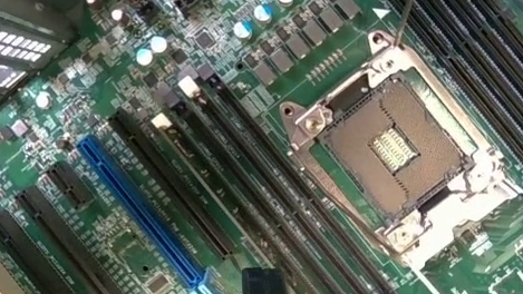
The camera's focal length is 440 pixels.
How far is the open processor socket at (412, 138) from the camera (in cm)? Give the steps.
Actual span ≈ 7.8 cm
Opposite edges: (335, 200), (459, 101)
Span in pixels = √((459 - 335)² + (200 - 101)²) = 159 px
Depth = focal length · actual span / span in pixels = 440 · 7.8 / 159 = 21.6 cm
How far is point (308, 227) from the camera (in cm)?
21.6
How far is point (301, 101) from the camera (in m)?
0.22
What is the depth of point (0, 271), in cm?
22.2
